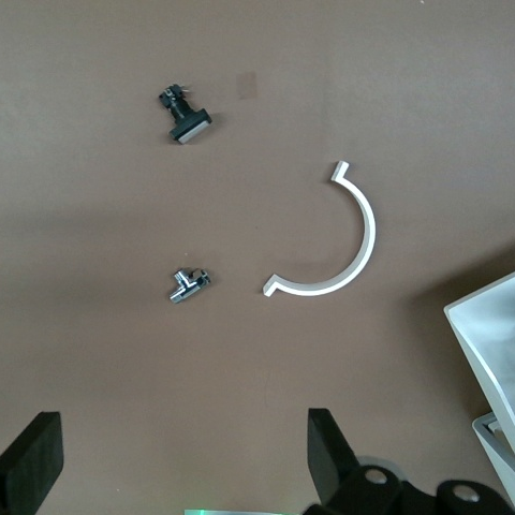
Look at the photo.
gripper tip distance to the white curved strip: 41.1 cm
